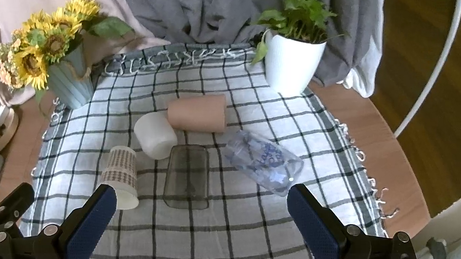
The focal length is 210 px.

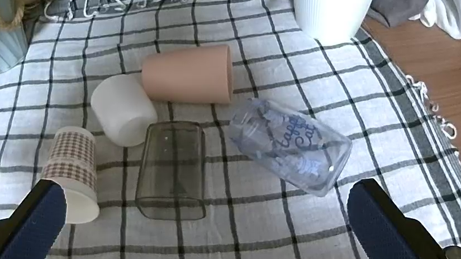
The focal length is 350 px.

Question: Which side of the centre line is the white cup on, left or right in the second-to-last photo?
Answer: left

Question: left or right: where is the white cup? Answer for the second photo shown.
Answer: left

